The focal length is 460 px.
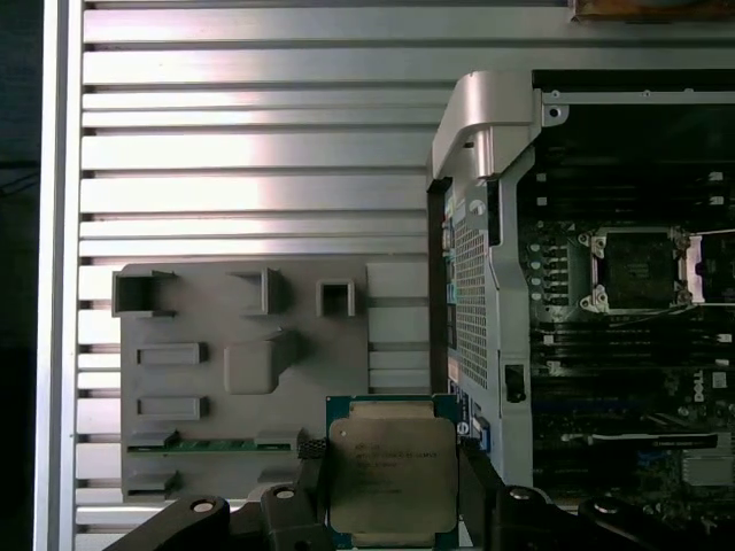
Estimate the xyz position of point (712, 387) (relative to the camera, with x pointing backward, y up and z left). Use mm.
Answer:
(-386, -92, -298)

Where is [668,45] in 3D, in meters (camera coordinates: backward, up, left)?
(-0.420, 0.219, -0.283)

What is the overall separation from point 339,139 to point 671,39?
324 mm

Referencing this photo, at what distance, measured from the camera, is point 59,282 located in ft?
1.353

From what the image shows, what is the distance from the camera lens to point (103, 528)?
0.400 m

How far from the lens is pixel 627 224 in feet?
1.279

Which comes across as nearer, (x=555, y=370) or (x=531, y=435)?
(x=531, y=435)

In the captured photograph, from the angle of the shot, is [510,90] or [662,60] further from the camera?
[662,60]

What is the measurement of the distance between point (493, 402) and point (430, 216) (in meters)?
0.190

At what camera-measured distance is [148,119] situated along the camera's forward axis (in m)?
0.418

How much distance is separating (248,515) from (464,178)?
10.84 inches

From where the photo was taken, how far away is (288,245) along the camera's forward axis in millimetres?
412

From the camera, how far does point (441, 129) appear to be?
1.029ft

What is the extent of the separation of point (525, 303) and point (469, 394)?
10.1cm

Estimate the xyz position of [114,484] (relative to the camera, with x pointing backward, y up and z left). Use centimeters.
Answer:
(-40.2, -18.3, 22.4)

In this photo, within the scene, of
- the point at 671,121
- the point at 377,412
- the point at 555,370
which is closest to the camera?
the point at 377,412

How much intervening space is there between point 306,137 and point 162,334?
21.9cm

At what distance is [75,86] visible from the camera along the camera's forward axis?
1.367ft

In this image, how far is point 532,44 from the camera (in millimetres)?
420

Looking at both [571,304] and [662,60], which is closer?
[571,304]

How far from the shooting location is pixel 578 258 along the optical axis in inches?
15.31

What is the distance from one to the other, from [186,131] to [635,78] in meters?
0.357

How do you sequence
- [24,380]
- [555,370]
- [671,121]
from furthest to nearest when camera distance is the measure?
[24,380], [555,370], [671,121]
